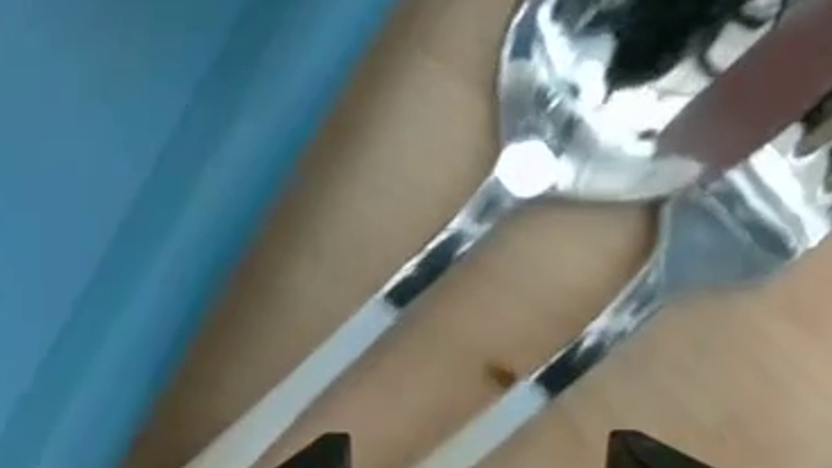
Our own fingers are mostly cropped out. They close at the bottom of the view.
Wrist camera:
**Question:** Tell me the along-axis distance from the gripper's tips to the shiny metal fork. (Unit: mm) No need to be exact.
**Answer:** 14 mm

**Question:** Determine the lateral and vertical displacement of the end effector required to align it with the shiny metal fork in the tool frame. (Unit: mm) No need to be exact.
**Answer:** Right by 42 mm / up by 32 mm

